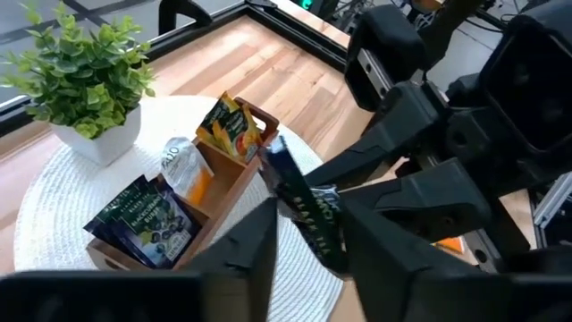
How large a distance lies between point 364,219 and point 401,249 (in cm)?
1.9

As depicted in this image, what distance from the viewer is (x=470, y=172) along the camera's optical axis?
0.136 m

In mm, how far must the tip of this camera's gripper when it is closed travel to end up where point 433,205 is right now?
55

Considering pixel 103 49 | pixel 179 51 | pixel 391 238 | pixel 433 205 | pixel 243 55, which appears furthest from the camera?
pixel 243 55

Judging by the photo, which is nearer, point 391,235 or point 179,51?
point 391,235

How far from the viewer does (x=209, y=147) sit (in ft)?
1.140

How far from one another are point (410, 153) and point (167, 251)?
0.766 feet

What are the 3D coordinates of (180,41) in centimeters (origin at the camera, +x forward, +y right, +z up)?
(51.6, -19.4, 21.9)

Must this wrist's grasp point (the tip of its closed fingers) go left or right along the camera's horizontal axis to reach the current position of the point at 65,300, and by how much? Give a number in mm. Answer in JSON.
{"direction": "left", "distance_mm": 37}

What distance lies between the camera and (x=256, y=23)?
0.661 m

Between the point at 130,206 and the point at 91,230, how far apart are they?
0.114 feet

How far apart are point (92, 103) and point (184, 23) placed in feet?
1.255

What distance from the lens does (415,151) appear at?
151mm

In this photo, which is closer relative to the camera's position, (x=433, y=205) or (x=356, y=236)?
(x=356, y=236)

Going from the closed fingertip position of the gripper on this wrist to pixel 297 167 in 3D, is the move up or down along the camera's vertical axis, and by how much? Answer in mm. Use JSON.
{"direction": "up", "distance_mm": 18}

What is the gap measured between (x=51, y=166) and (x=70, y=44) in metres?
0.162

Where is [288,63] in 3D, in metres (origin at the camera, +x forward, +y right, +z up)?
(0.608, 0.000, 0.212)

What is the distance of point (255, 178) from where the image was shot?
15.89 inches

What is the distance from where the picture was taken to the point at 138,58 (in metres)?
0.276

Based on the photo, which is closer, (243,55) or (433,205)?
(433,205)

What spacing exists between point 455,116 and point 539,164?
40 mm

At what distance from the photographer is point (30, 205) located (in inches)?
11.46

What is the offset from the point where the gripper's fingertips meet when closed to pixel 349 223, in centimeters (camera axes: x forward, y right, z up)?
(-1.7, 1.0, 0.0)

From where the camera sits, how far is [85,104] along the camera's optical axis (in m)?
0.259

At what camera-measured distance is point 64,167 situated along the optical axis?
32.5 cm

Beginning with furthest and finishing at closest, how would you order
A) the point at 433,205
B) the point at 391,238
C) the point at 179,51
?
the point at 179,51 → the point at 433,205 → the point at 391,238

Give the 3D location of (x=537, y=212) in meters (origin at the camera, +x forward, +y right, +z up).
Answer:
(0.576, 0.502, -0.098)
